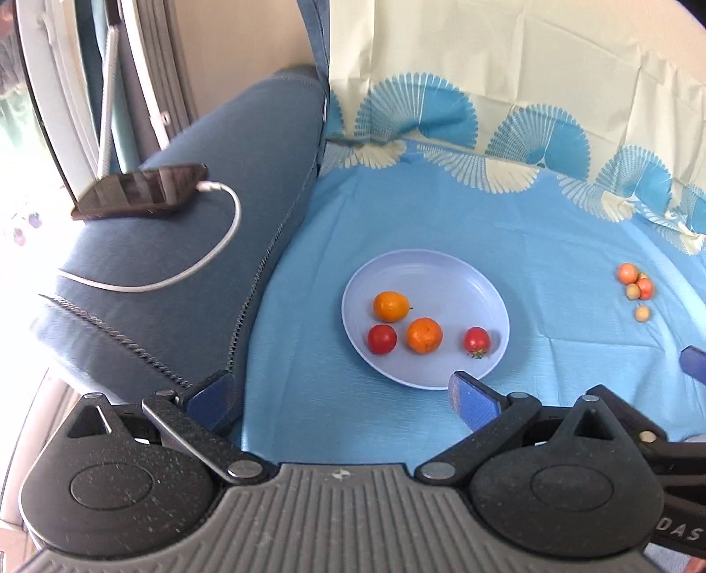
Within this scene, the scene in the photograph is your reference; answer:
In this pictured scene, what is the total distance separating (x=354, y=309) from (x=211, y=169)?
0.23m

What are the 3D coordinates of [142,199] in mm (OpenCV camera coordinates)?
(-194, -92, 264)

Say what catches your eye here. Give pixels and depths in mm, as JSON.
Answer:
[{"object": "light blue plate", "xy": [441, 273], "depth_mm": 416}, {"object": "phone", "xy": [139, 194], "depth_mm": 270}]

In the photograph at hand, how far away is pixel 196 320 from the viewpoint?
26.1 cm

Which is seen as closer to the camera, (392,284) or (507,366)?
(507,366)

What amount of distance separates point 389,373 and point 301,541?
29.7 centimetres

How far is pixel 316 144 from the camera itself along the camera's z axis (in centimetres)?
57.5

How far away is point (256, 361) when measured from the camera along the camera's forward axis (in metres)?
0.31

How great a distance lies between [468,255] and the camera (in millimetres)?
456

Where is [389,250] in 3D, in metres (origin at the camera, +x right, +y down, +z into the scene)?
(0.063, -0.062, 0.457)

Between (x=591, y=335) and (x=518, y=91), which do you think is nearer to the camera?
(x=591, y=335)

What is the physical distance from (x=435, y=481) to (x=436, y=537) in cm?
1.6

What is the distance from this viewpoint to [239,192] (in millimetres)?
340

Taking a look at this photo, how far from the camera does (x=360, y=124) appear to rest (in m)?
0.61

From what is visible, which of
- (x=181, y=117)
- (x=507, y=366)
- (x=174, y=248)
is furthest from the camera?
(x=181, y=117)

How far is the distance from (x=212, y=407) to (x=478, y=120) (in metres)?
0.69

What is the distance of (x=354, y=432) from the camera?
297 millimetres

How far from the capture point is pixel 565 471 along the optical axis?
2.01 inches
